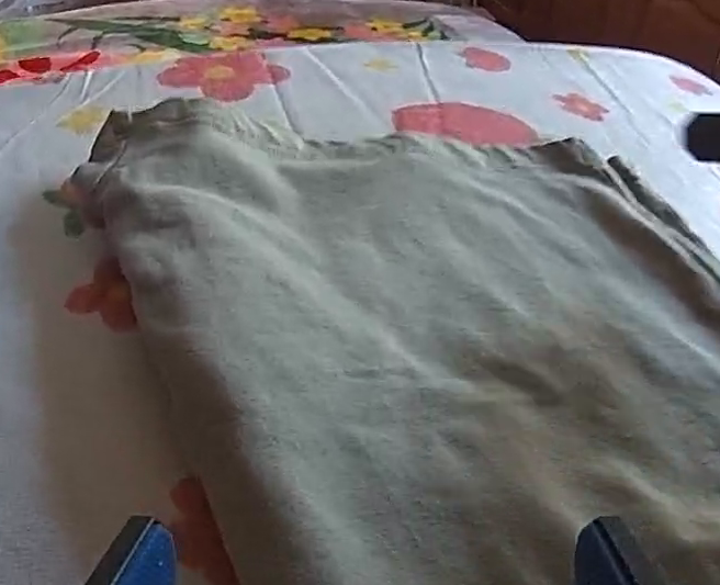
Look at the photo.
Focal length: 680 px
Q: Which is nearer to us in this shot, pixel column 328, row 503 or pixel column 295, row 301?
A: Pixel column 328, row 503
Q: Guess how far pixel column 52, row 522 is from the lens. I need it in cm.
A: 14.3 cm
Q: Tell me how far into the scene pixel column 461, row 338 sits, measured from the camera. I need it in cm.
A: 19.6 cm
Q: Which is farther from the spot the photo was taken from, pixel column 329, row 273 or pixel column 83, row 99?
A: Pixel column 83, row 99
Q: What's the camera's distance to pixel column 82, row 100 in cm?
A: 30.1 cm
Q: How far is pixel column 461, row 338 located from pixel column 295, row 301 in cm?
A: 4.9 cm
